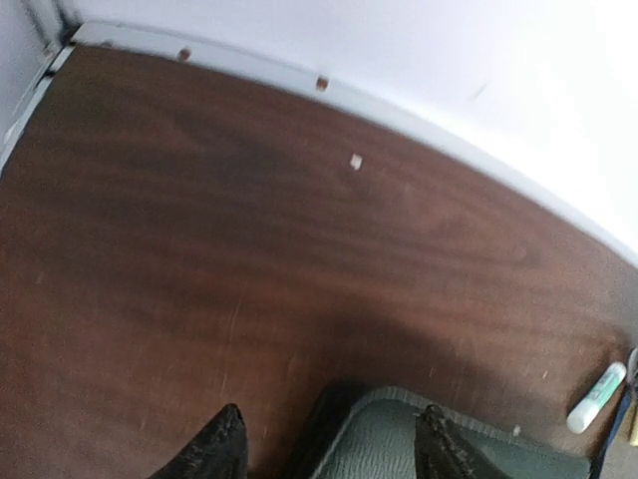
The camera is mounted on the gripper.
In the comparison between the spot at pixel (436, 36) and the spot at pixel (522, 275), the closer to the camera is the spot at pixel (436, 36).
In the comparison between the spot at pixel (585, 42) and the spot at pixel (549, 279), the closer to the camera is the spot at pixel (585, 42).
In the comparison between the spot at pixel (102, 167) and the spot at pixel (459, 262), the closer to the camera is the spot at pixel (102, 167).
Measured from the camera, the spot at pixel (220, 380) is 14.7 cm away.
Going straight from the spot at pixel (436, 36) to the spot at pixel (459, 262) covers 13.5 cm.
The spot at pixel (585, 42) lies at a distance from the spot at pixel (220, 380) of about 26.0 cm.
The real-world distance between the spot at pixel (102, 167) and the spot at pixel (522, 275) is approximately 27.5 cm.
